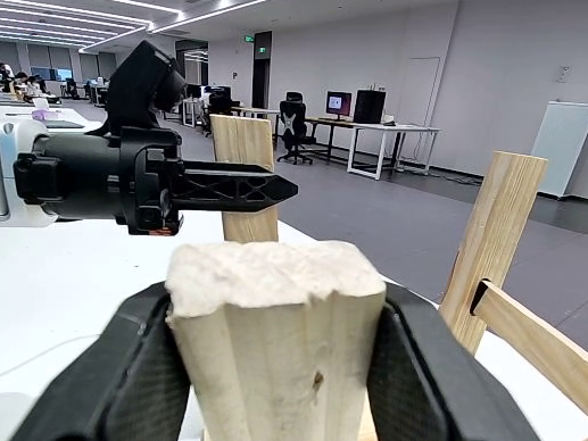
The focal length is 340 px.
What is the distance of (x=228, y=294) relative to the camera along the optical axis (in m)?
0.069

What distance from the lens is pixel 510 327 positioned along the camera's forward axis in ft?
0.785

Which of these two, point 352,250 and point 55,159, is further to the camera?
point 55,159

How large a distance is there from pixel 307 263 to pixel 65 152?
174mm

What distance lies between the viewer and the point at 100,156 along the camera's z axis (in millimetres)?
192

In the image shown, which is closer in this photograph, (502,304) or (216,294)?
(216,294)

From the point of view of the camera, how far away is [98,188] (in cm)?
19.0

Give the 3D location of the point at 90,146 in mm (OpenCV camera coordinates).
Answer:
(-113, -41, 194)

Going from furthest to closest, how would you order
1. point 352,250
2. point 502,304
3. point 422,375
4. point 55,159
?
1. point 502,304
2. point 55,159
3. point 352,250
4. point 422,375

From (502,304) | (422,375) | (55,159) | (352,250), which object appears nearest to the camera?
(422,375)

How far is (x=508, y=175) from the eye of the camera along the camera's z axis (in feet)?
0.823

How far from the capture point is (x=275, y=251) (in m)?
0.084

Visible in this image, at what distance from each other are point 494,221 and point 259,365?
24.3 centimetres

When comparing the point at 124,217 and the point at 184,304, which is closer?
the point at 184,304

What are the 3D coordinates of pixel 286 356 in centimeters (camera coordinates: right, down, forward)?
(-0.2, 3.0, 7.4)

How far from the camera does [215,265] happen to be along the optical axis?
77mm

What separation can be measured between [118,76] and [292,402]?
0.637ft

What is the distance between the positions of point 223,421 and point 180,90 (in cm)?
18.5

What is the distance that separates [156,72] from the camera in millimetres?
194

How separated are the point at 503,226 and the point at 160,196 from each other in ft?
0.782

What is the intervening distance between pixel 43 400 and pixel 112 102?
186mm

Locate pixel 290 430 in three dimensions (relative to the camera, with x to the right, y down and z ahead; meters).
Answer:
(-0.001, 0.056, 0.086)

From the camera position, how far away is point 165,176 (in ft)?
0.649
